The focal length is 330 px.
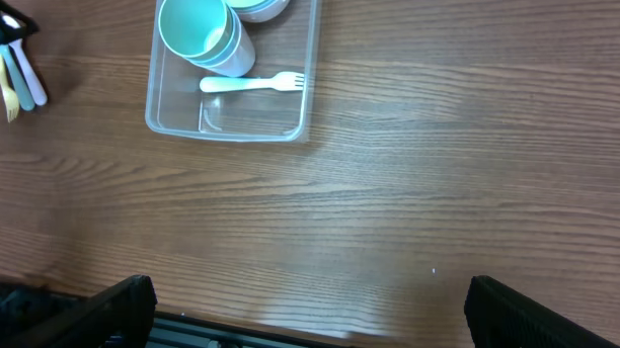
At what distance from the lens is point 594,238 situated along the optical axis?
372mm

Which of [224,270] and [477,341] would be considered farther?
[224,270]

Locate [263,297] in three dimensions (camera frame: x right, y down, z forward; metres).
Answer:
(-0.061, 0.165, 0.435)

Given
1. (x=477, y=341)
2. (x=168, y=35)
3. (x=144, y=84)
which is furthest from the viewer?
(x=144, y=84)

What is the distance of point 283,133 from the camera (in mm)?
440

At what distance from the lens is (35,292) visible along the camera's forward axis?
18.76 inches

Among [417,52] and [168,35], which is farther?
[417,52]

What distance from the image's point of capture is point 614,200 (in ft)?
1.215

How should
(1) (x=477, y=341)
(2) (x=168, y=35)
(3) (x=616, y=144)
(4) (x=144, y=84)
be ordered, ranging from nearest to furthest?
(1) (x=477, y=341) < (2) (x=168, y=35) < (3) (x=616, y=144) < (4) (x=144, y=84)

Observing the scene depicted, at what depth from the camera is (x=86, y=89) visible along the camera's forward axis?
499mm

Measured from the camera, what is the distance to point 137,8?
48.9 centimetres

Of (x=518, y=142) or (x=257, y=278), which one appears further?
(x=257, y=278)

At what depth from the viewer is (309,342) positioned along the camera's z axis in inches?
16.41

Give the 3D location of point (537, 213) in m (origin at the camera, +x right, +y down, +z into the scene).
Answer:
(0.265, 0.047, 0.383)

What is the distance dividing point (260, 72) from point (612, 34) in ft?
1.377

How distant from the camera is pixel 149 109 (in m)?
0.369

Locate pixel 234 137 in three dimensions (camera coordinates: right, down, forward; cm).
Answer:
(-8.0, -3.9, 34.9)

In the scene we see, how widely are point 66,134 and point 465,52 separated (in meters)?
0.586

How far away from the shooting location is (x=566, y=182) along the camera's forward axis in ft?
1.245

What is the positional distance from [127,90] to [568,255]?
24.41 inches

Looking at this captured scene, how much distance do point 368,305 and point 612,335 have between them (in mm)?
263

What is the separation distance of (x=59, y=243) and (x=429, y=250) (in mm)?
539

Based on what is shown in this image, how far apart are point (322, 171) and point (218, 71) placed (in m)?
0.179
